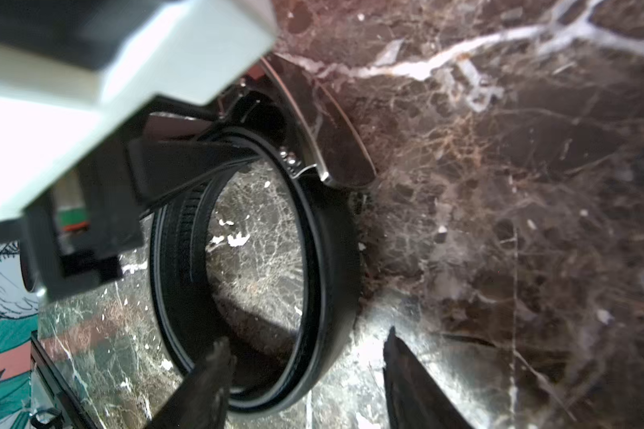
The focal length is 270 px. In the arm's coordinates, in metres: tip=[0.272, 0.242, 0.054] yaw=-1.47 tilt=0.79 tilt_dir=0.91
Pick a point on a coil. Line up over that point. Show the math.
Coil: at (339, 265)
Where the gripper would land: (332, 330)
Error right in the image ≈ 0.001 m
Error up in the image ≈ 0.024 m
Image right, in the arm's axes = (cos(yaw), sin(yaw)) = (cos(-1.47), sin(-1.47)) = (0.101, -0.995)
Image up, in the arm's axes = (-sin(yaw), cos(yaw)) = (0.995, 0.101)
Move = error right × image right + error up × image up = 0.001 × (0.101, -0.995) + 0.024 × (0.995, 0.101) = (0.024, 0.001) m
New position = tip + move = (0.272, 0.242) + (0.024, 0.001) = (0.296, 0.243) m
Length of the move = √(0.024² + 0.001²) = 0.024 m
Lined up to begin with (within 0.02 m)? 0.024 ≥ 0.02, so no
